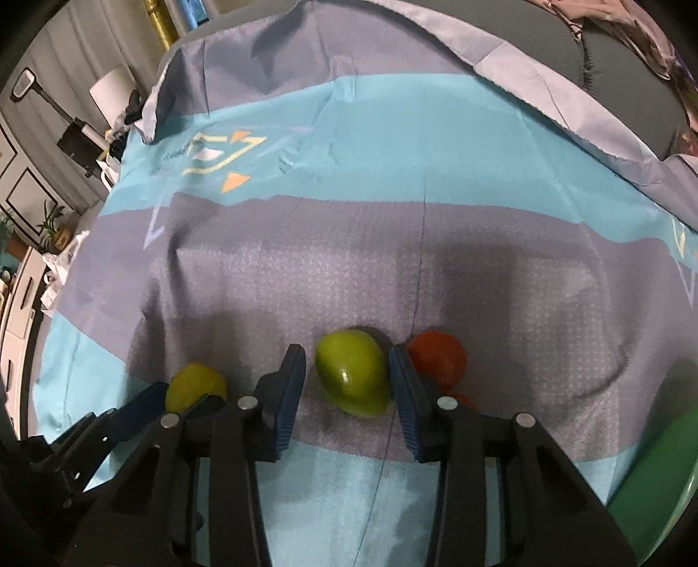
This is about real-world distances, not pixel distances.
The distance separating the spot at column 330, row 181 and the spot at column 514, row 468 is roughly 8 inches.
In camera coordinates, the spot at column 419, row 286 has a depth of 5 inches.
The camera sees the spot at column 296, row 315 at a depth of 6 inches.
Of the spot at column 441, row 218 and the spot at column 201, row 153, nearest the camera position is the spot at column 441, row 218.
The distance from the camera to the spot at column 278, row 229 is 6 inches.
